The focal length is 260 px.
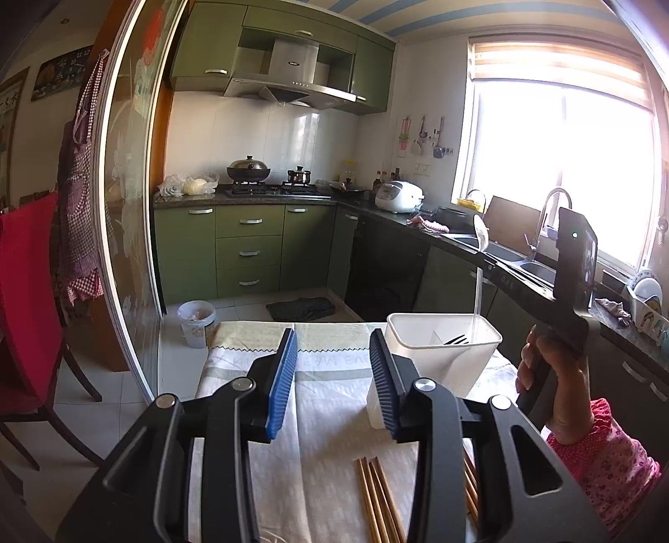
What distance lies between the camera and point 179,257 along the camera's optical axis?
1439 millimetres

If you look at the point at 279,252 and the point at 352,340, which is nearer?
the point at 352,340

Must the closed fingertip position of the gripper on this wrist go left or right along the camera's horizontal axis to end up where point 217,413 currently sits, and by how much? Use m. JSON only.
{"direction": "left", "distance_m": 0.032}

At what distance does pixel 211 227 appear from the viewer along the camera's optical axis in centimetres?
147.6

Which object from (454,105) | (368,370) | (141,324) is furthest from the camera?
(454,105)

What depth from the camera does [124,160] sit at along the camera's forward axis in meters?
0.67

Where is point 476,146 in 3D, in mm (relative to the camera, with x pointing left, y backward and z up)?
(-1031, -1464, 907)

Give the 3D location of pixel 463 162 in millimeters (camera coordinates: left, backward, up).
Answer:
(-925, -1532, 790)

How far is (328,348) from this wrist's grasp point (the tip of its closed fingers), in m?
0.34

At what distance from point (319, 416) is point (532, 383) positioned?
0.27 metres

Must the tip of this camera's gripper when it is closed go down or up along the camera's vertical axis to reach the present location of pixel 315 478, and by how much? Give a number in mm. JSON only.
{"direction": "down", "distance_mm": 200}

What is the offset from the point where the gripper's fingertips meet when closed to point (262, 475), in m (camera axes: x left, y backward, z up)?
(0.080, -0.088, -0.196)

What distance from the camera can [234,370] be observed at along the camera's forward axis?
0.37 metres

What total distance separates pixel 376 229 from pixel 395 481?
1382mm

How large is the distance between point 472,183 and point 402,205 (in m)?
0.58

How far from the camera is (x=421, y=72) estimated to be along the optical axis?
1560mm

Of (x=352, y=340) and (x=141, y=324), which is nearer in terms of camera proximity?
(x=352, y=340)

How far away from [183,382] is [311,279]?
1245mm

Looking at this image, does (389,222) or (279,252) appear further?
(279,252)

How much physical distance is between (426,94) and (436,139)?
17.05 inches

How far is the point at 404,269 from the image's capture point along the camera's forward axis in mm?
1341

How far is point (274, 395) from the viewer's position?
0.249 feet

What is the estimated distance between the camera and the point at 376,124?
2059 millimetres

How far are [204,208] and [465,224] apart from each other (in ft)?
5.35

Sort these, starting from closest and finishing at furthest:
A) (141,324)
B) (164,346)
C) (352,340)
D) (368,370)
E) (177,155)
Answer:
(368,370) → (352,340) → (141,324) → (164,346) → (177,155)

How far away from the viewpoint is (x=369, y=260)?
5.243 ft

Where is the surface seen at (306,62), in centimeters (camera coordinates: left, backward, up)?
(20.0, -147.6, 161.9)
